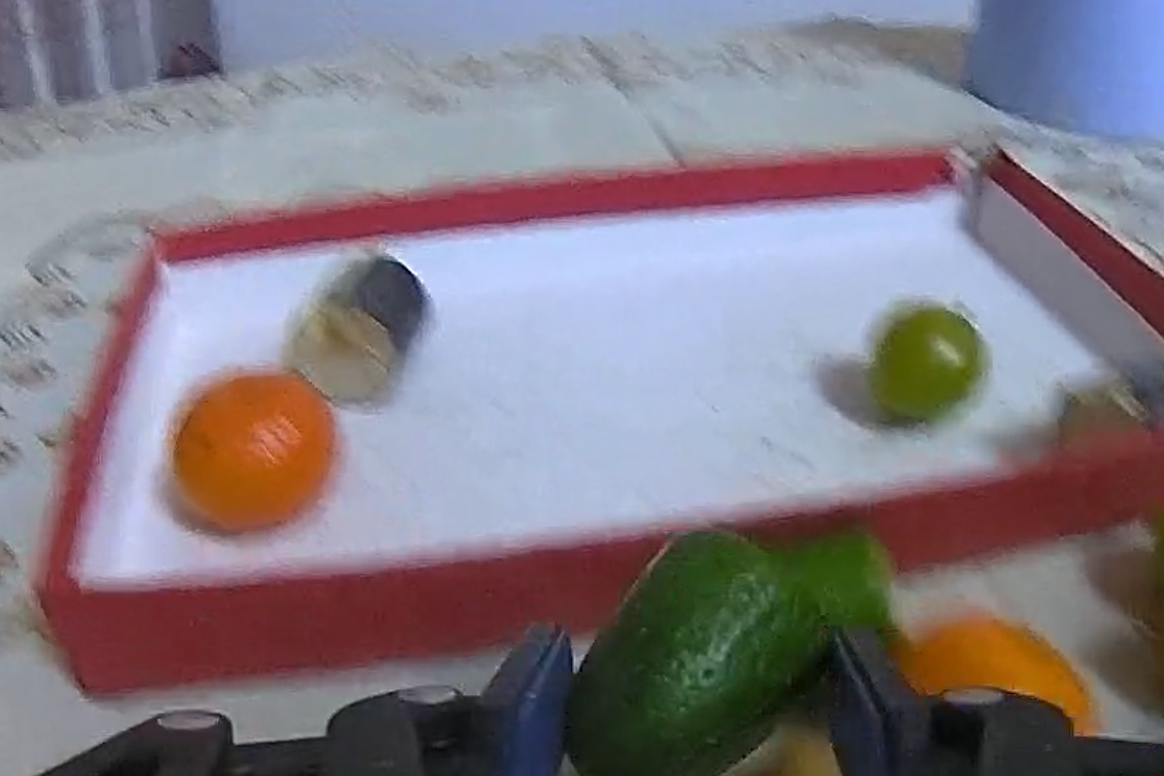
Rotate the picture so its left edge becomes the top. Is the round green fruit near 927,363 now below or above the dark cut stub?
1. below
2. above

1

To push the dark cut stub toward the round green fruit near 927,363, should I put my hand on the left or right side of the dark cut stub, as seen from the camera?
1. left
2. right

1

